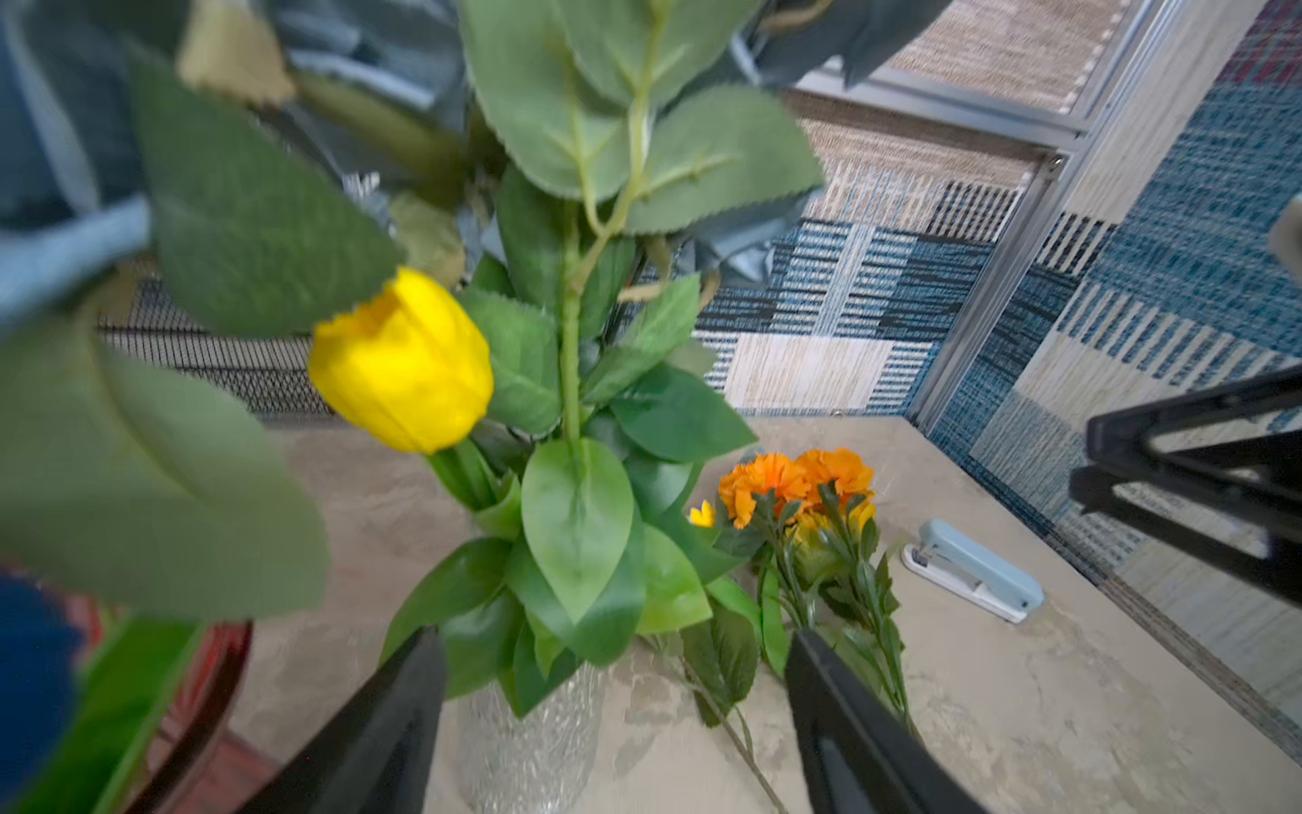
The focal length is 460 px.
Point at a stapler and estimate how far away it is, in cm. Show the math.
Location: (947, 557)
Edges: (959, 595), (988, 550)
Apparent span = sqrt((988 - 959)**2 + (595 - 550)**2) = 54 px
Physical span ~ 5.0 cm
Distance = focal length * physical span / apparent span = 460 * 5.0 / 54 = 42.6 cm
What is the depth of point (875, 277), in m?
0.613
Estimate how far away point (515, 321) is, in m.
0.119
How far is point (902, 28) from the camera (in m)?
0.117
